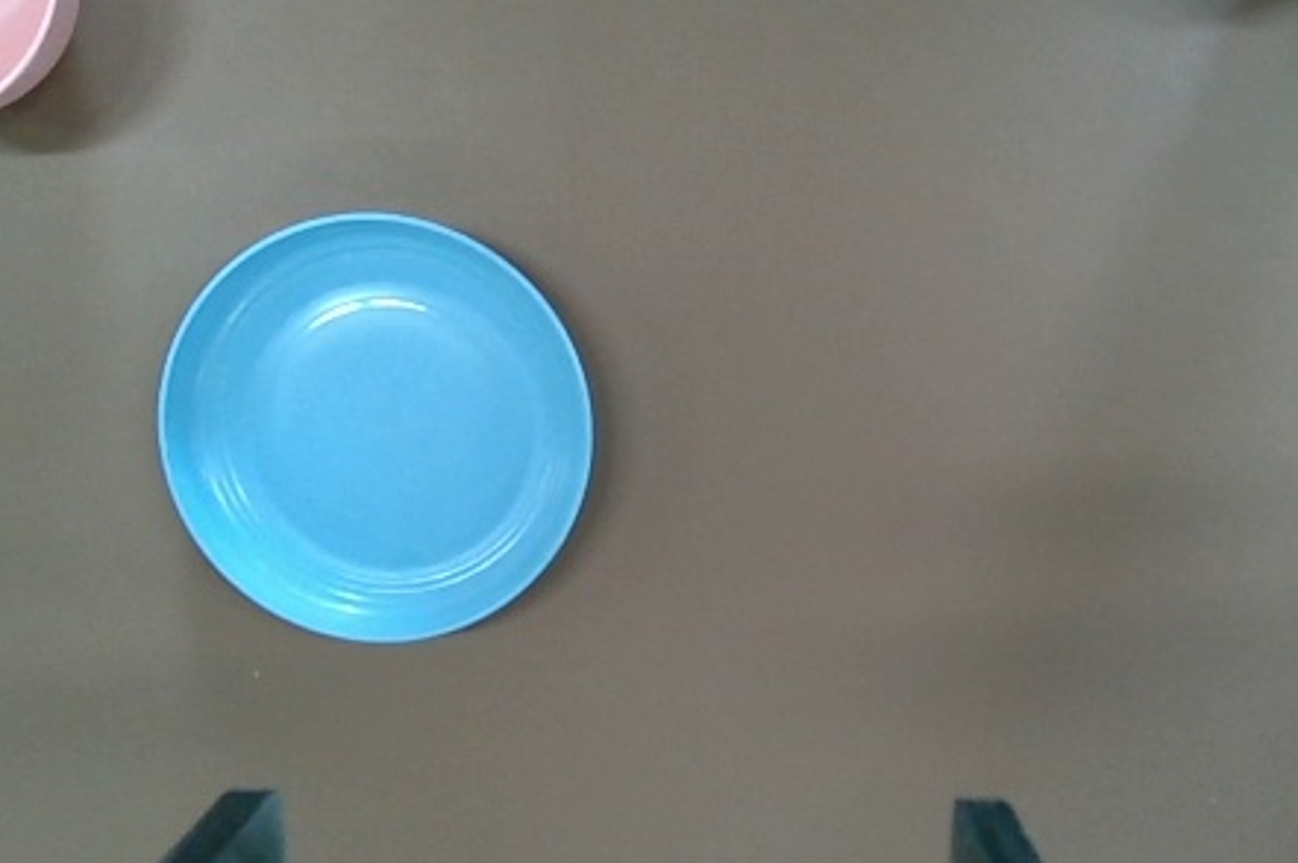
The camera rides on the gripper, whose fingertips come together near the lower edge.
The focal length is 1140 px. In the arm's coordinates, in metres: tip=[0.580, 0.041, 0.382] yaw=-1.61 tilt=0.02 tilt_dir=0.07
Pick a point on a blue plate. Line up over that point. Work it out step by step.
Blue plate: pixel (377, 427)
Spot straight below the gripper: (675, 462)
Offset right in the picture ≈ -0.140 m
Offset up in the picture ≈ 0.020 m
Picture right, in the arm's axes = (cos(yaw), sin(yaw)) = (cos(-1.61), sin(-1.61)) = (-0.039, -0.999)
Picture up, in the arm's axes = (-sin(yaw), cos(yaw)) = (0.999, -0.039)
Move = offset right × picture right + offset up × picture up = -0.140 × (-0.039, -0.999) + 0.020 × (0.999, -0.039) = (0.025, 0.139) m
Goal = tip + move = (0.580, 0.041) + (0.025, 0.139) = (0.605, 0.180) m
Distance to move = √(0.025² + 0.139²) = 0.141 m
Lined up before the move (within 0.02 m)? 0.141 ≥ 0.02, so no
